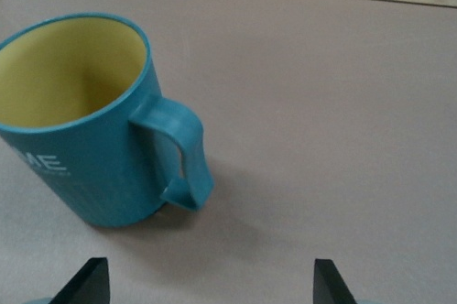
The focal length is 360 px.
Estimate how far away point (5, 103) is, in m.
0.175
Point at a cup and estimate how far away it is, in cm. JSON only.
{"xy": [69, 92], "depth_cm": 21.4}
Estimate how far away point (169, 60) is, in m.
0.311
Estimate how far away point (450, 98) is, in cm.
26.6
